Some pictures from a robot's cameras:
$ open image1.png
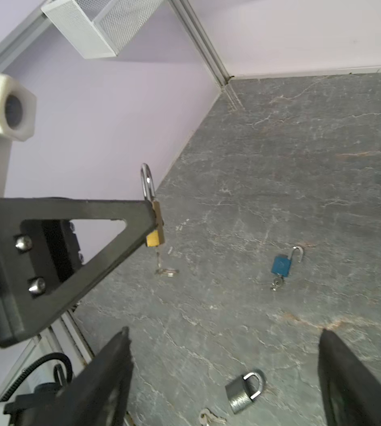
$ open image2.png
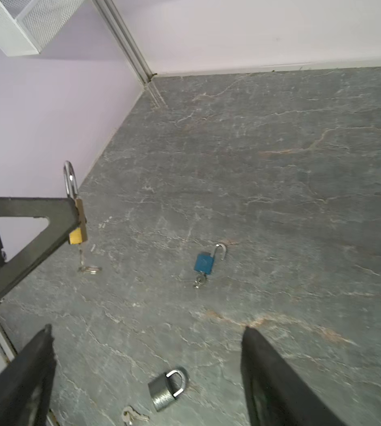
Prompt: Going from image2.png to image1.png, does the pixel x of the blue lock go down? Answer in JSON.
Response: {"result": "no"}

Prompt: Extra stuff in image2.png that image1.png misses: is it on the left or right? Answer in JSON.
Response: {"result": "right"}

